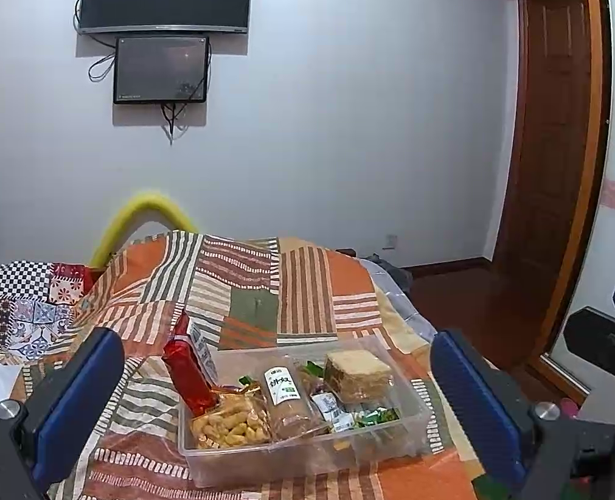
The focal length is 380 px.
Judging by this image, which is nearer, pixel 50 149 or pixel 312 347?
pixel 312 347

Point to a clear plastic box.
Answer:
(309,461)

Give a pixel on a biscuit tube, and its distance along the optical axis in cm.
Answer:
(286, 394), 33.7 cm

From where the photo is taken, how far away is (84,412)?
0.080 meters

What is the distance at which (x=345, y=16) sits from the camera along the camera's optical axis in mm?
1541

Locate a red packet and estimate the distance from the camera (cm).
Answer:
[185, 373], 34.2 cm

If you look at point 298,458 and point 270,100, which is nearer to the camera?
point 298,458

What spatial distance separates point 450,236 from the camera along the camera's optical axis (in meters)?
2.277

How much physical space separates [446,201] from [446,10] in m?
1.143

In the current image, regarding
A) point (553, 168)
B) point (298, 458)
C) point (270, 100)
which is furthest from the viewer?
point (553, 168)

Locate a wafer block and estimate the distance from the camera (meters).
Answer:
(357, 370), 0.390 meters

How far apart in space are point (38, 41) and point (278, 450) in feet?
5.674

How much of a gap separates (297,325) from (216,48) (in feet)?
4.113

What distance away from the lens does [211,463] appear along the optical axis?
0.303 metres

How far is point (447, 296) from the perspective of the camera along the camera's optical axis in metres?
2.068

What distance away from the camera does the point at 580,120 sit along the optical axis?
5.055 feet

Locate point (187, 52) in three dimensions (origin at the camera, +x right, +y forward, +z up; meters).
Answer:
(-0.479, 1.304, 0.797)

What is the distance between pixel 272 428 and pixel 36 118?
5.308ft

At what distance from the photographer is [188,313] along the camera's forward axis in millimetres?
675

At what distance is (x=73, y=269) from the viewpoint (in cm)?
95.2

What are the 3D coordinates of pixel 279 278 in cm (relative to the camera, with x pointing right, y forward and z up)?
(-6.4, 86.4, -6.7)
